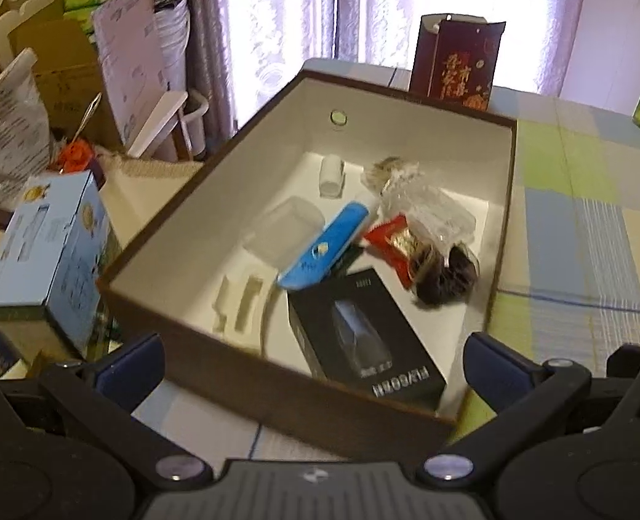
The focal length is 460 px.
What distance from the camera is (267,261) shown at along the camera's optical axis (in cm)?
45.7

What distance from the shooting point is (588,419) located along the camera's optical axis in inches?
3.23

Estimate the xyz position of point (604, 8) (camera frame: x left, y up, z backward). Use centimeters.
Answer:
(-85.3, 72.3, -101.5)

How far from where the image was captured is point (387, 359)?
0.334 m

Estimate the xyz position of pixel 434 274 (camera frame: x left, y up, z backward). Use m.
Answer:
(-0.103, -0.013, -0.406)

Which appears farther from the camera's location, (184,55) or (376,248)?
(184,55)

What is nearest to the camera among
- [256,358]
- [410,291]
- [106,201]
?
[256,358]

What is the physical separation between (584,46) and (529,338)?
1291 millimetres

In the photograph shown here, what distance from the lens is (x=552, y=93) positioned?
4.790ft

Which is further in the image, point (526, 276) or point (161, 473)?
point (526, 276)

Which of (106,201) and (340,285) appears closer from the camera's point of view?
(340,285)

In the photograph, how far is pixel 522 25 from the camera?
1321 millimetres

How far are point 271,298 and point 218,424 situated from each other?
0.129 m

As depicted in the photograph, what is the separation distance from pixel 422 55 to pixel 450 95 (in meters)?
0.069

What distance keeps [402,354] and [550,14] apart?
1.472 meters

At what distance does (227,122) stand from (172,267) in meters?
1.553

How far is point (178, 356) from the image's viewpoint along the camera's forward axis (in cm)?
30.7

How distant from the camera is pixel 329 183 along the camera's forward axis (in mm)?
532

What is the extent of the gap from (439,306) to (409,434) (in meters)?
0.190

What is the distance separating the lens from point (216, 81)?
1.673m

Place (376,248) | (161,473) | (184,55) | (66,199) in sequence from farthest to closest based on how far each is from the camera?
(184,55) → (66,199) → (376,248) → (161,473)

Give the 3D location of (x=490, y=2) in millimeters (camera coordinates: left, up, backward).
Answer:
(-586, 860, -1301)

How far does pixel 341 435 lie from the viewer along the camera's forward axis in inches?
11.45
